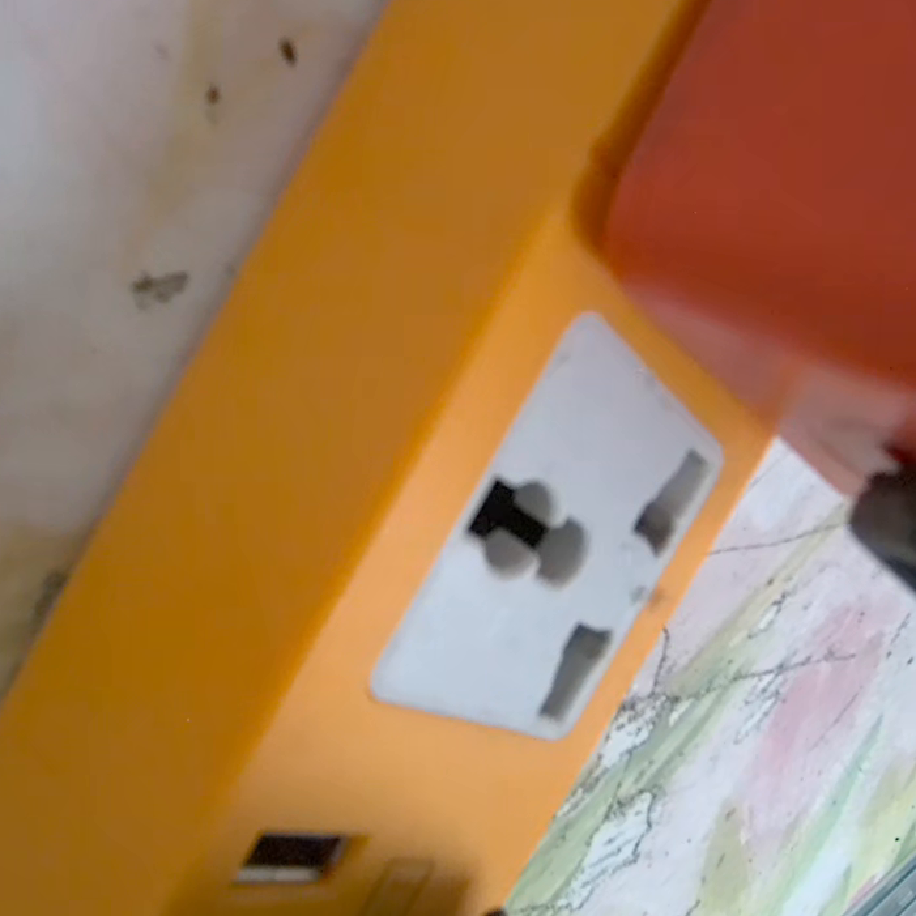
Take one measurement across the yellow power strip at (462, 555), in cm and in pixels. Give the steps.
True size ≈ 5.3 cm
Edges: (175, 395), (644, 656)
Apparent size = sqrt((644 - 175)^2 + (656 - 395)^2) = 537 px
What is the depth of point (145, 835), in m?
0.069
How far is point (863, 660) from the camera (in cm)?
23.7
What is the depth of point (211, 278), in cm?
8.3
